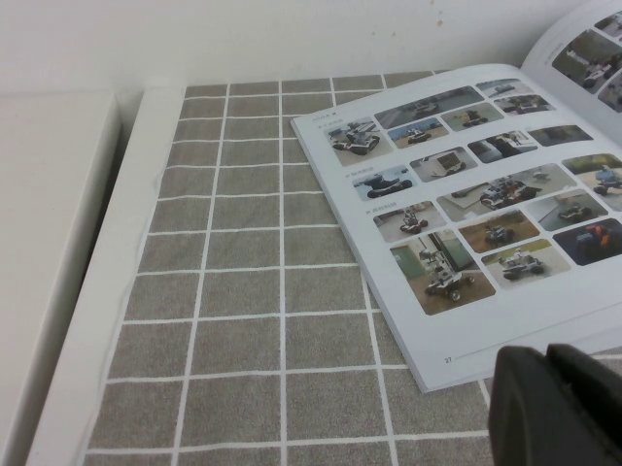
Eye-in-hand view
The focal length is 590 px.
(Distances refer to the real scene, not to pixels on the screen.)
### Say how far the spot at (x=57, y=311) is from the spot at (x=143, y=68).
28.9 centimeters.

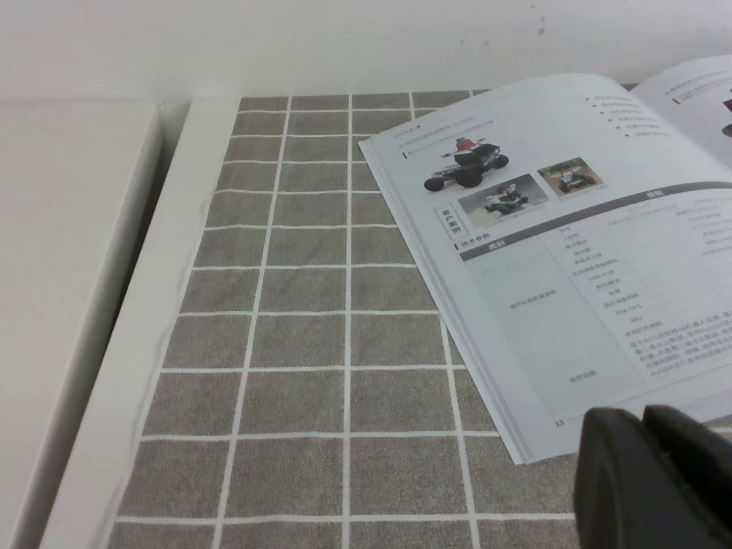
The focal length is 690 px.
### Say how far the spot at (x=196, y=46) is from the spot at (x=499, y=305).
33.6 centimeters.

